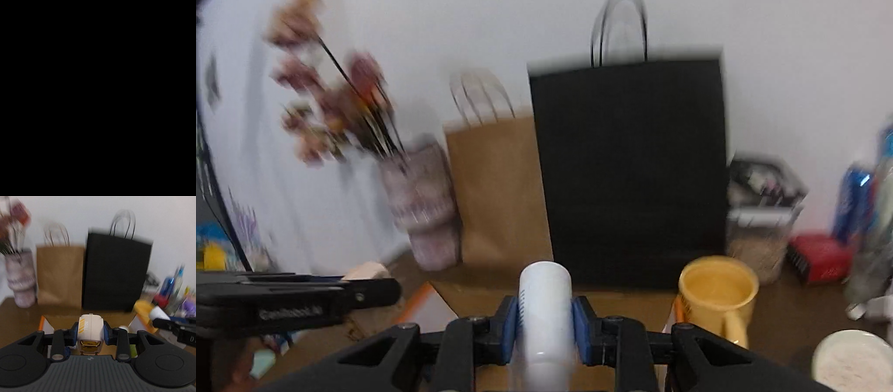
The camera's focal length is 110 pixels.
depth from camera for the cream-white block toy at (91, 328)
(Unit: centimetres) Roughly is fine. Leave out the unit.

12

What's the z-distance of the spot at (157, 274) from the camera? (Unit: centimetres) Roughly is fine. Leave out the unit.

60

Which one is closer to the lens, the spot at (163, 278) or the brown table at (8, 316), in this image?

brown table at (8, 316)

